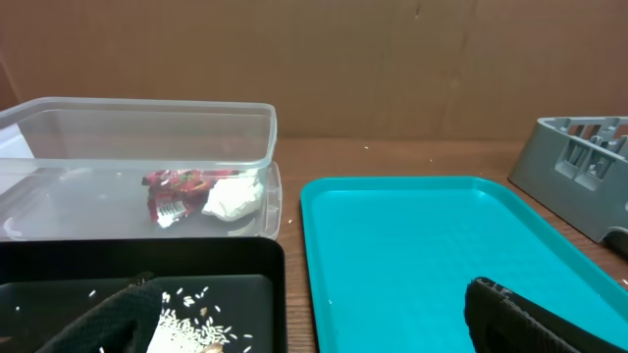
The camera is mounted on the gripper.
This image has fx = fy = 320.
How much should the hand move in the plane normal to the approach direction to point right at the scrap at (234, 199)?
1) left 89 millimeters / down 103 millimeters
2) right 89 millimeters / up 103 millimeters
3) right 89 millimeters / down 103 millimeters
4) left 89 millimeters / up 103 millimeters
1
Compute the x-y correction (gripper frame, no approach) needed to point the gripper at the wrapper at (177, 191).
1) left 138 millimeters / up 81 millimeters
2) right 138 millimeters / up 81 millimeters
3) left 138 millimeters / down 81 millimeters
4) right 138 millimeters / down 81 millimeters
3
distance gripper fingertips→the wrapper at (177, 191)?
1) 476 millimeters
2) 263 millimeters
2
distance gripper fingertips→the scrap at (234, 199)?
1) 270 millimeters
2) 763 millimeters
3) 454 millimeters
1
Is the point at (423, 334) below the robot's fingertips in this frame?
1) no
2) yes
2
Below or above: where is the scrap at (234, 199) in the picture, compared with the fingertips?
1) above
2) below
1
